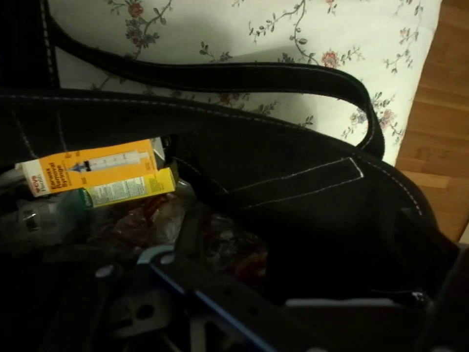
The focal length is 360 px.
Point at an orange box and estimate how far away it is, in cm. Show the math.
Location: (71, 170)
Endpoints: (26, 178), (154, 155)
Size in the image = √((154 − 26)² + (178 − 155)²) = 130 px
Actual size ≈ 13.4 cm
Distance = focal length × actual size ÷ size in the image = 360 × 13.4 ÷ 130 = 37.1 cm
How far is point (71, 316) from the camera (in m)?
0.09
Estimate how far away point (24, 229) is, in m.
0.39
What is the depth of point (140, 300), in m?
0.11
